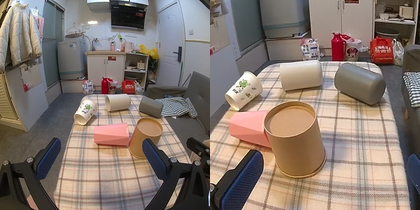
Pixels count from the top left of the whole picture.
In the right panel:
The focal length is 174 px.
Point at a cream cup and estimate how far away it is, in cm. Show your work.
Location: (301, 75)
Endpoints: (279, 77), (322, 72)
Size in the image = √((322 − 279)² + (77 − 72)²) = 43 px
Physical size ≈ 10.5 cm
Depth = focal length × physical size / size in the image = 174 × 10.5 / 43 = 42.5 cm
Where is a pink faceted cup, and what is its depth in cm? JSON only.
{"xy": [246, 128], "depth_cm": 26.8}
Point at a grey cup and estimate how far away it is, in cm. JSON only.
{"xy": [360, 86], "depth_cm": 36.7}
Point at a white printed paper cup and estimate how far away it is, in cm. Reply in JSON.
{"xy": [243, 90], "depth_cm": 37.0}
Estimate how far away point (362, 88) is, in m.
0.366
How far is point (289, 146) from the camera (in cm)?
20.8
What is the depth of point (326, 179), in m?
0.244
